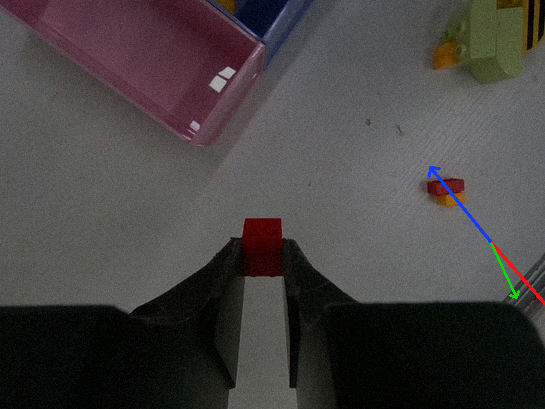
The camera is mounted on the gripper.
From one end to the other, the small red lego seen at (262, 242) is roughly 24 mm.
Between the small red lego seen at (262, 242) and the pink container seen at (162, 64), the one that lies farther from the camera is the pink container.
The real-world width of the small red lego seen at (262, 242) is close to 16 mm.
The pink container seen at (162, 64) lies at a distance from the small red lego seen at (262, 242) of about 197 mm.
